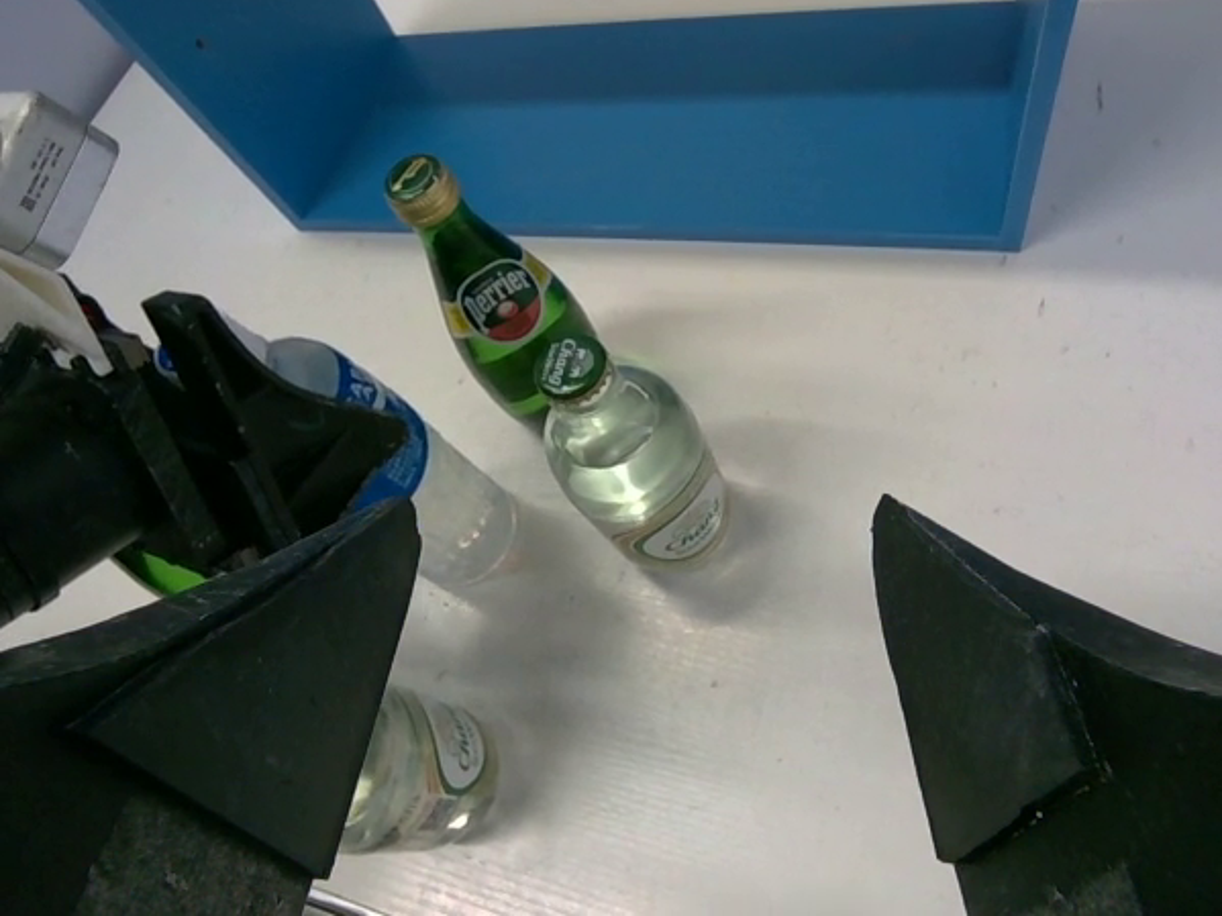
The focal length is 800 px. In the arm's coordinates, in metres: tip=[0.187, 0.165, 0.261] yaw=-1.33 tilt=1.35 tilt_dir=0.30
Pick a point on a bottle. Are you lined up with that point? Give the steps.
Bottle: pixel (504, 304)
Spot straight below the gripper: (797, 707)
Gap right in the image ≈ -0.110 m
Gap up in the image ≈ 0.162 m
Image right, in the arm's axes = (cos(yaw), sin(yaw)) = (cos(-1.33), sin(-1.33)) = (0.238, -0.971)
Image up, in the arm's axes = (-sin(yaw), cos(yaw)) = (0.971, 0.238)
Move = gap right × image right + gap up × image up = -0.110 × (0.238, -0.971) + 0.162 × (0.971, 0.238) = (0.131, 0.145) m
Goal = tip + move = (0.187, 0.165) + (0.131, 0.145) = (0.318, 0.310) m
Distance to move = √(0.131² + 0.145²) = 0.195 m
Lined up (within 0.02 m)? 0.195 ≥ 0.02, so no
